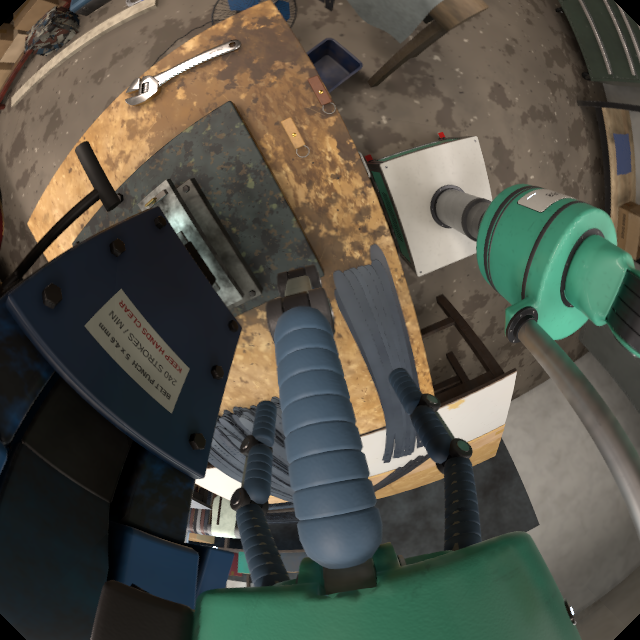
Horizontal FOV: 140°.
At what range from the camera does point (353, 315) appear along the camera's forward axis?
0.69 metres

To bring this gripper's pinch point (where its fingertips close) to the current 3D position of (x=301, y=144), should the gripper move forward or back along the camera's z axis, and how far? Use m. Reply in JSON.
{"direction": "forward", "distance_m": 0.273}

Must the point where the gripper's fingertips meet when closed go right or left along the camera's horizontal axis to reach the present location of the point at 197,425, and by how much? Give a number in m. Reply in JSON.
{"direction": "left", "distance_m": 0.125}

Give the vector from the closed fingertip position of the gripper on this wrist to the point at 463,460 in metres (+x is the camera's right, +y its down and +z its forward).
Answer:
(0.070, 0.041, -0.067)

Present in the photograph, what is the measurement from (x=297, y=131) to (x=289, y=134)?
0.68 inches

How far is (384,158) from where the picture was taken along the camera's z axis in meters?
1.02

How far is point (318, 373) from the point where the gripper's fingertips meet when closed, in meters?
0.12

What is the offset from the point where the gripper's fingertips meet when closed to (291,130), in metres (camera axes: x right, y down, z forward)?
(-0.060, -0.411, 0.254)

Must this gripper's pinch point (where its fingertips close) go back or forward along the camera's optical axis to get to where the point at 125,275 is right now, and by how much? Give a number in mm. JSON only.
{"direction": "forward", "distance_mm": 30}

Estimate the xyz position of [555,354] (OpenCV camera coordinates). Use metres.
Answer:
(0.411, 0.060, 0.323)

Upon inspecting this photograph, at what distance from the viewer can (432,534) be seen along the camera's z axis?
179.9 centimetres

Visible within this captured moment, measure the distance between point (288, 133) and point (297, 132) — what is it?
18mm

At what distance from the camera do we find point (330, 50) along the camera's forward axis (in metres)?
0.74

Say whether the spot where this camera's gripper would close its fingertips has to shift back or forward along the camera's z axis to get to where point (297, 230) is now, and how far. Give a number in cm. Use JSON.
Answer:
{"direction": "forward", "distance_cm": 35.2}

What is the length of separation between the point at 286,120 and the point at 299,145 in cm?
6.2

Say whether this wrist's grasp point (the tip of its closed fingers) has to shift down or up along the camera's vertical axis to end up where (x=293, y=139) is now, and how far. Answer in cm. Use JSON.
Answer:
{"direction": "up", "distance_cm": 39.4}

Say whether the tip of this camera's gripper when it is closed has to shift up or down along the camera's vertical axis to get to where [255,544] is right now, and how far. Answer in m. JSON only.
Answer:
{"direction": "down", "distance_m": 0.070}

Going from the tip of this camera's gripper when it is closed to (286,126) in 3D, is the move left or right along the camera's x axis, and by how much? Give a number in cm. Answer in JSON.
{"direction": "left", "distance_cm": 7.0}

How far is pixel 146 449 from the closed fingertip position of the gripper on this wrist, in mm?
175

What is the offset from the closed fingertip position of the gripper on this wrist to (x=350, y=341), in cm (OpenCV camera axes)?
(8.4, 3.1, 57.2)
